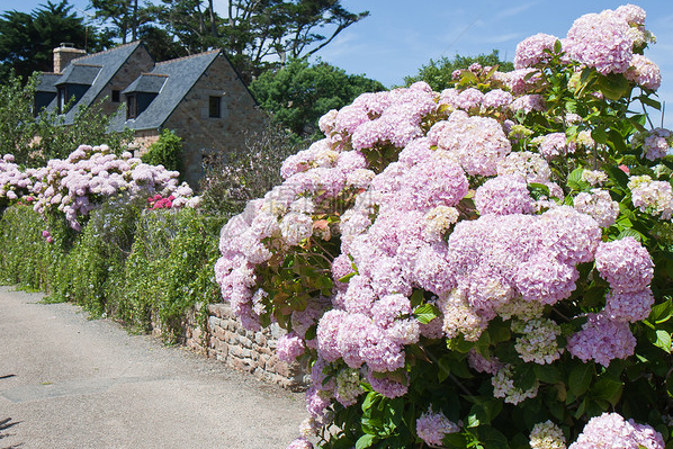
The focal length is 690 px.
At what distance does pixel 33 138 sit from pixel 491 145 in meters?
19.3

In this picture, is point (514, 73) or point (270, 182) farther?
point (270, 182)

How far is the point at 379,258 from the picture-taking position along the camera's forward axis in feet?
10.6

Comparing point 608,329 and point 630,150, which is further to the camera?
point 630,150

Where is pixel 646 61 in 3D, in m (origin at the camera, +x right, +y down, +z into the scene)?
(1.47, -0.78, 3.37)

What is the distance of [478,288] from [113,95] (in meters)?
33.9

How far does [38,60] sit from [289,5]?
1881 centimetres

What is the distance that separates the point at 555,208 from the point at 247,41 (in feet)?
168

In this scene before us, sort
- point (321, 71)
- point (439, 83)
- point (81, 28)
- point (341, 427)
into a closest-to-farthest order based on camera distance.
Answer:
point (341, 427)
point (439, 83)
point (321, 71)
point (81, 28)

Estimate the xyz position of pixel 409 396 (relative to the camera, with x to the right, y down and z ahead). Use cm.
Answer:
(36, 86, 348)

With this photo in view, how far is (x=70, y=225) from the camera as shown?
1349 centimetres

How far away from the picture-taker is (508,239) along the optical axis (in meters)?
2.79

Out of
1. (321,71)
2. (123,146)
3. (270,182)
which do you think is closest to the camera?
(270,182)

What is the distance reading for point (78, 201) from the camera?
1315cm

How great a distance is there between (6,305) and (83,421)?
24.8 feet

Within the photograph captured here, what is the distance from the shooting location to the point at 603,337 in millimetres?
2786

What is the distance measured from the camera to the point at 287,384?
276 inches

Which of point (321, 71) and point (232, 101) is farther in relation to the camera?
point (321, 71)

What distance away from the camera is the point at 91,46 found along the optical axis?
169 ft

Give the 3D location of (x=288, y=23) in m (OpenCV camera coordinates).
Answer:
(-3.65, -15.32, 51.74)

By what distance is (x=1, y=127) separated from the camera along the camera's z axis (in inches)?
752

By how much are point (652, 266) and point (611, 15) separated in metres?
1.36

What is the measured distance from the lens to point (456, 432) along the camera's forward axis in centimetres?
320
